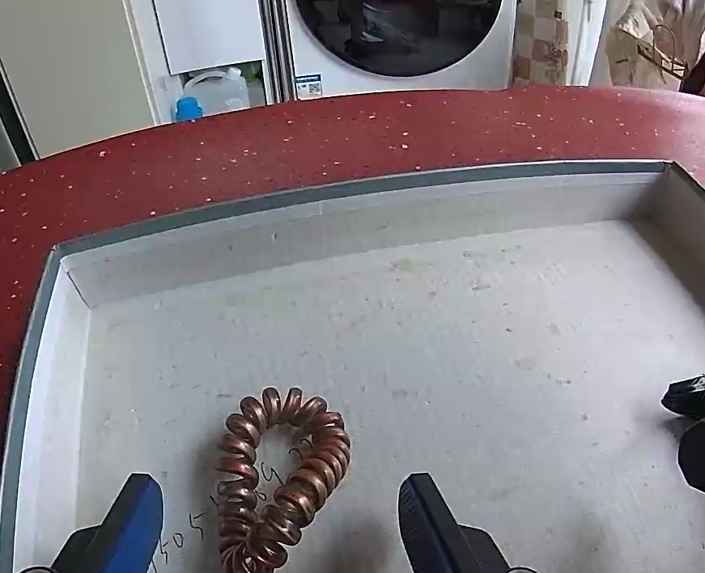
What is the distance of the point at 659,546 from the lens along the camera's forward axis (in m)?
0.12

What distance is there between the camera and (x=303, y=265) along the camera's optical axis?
0.20m

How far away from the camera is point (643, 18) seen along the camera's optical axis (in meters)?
0.79

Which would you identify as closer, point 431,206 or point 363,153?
point 431,206

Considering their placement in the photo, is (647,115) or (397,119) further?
(647,115)

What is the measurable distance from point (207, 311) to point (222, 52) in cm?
109.5

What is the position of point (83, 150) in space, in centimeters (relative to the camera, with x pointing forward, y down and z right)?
(29.6, -9.9, -17.8)

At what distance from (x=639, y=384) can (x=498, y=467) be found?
0.227 ft

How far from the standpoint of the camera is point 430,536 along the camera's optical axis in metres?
0.09

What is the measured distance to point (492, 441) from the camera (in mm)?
146

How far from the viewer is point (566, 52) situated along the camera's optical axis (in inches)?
47.79

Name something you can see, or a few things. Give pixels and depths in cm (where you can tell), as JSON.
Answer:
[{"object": "shallow white tray", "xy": [355, 223], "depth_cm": 19.7}, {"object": "red speckled table", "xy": [355, 134], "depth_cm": 29.0}, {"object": "clip", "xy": [697, 391], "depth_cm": 13.9}, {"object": "copper spiral hair tie", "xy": [278, 484]}]

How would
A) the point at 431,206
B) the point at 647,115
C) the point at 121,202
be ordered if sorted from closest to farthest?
the point at 431,206, the point at 121,202, the point at 647,115

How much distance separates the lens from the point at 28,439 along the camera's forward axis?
4.55 inches

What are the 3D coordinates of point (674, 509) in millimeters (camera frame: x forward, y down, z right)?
(127, 66, 109)

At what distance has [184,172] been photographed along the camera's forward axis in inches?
10.45

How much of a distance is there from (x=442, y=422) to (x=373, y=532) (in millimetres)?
41

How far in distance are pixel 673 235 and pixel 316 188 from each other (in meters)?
0.18
